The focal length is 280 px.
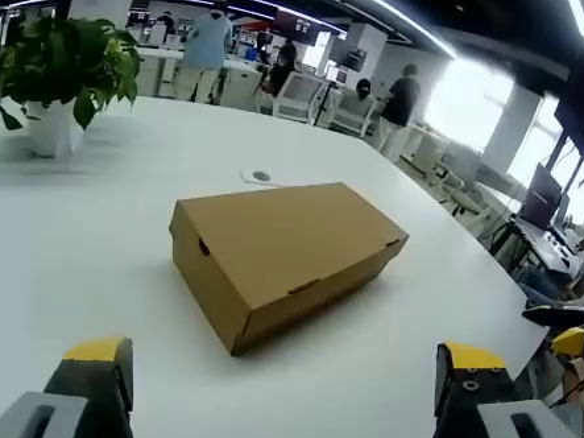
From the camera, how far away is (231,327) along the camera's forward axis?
23.8 cm

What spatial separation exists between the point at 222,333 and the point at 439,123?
16.964ft

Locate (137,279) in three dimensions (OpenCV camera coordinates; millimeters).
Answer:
(-182, 72, 288)

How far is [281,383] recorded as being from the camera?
0.813 ft

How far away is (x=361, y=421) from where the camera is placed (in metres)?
0.229

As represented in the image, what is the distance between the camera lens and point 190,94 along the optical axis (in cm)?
250.4

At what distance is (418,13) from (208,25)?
3537 mm

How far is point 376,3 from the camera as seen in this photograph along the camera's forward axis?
347.4cm

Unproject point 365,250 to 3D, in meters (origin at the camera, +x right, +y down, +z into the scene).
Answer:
(0.090, 0.038, 0.329)

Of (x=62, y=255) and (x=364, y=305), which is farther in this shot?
(x=364, y=305)

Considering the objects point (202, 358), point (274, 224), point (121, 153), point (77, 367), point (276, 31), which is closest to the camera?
point (77, 367)

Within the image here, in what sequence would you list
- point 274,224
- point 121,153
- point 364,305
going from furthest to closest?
point 121,153
point 364,305
point 274,224

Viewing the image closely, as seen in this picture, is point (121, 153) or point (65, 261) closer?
point (65, 261)

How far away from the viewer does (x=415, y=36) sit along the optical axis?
161.51 inches

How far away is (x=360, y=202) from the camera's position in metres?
0.440

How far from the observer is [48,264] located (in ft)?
0.787

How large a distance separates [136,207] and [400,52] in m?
6.147

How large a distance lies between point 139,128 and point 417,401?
0.813m

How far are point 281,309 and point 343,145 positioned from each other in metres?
0.941

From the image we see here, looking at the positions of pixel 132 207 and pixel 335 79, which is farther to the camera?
pixel 335 79

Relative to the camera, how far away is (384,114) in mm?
3121

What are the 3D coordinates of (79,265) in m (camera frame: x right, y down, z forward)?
(-0.258, 0.058, 0.263)

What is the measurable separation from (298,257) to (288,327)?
9.6 centimetres
